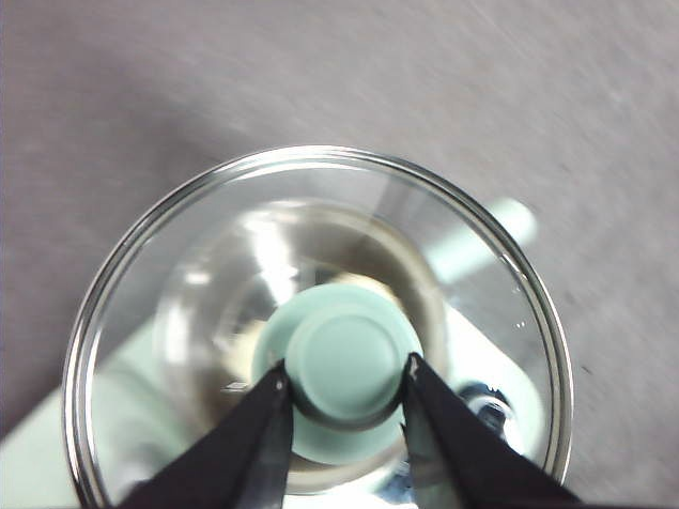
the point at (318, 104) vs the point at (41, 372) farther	The point at (318, 104)
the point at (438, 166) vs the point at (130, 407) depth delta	284 mm
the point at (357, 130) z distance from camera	454 mm
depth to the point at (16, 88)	441 mm
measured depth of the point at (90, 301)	153 mm
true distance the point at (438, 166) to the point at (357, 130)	83 mm
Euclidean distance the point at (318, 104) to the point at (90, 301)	348 mm
